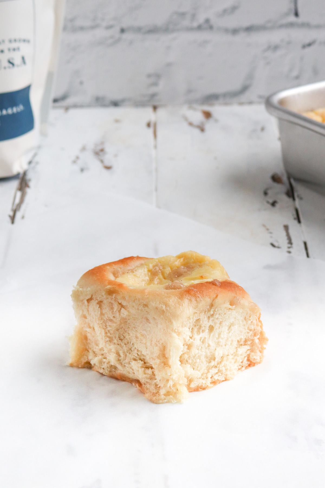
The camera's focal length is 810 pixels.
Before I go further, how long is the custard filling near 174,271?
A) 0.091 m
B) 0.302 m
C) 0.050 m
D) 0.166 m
C) 0.050 m
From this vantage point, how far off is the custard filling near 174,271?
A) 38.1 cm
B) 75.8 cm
A) 38.1 cm
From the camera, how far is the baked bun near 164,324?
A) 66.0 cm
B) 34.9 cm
B) 34.9 cm
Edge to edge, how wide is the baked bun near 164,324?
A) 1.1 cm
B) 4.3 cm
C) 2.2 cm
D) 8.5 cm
D) 8.5 cm
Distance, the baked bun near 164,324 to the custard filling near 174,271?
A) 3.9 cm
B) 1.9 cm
A) 3.9 cm
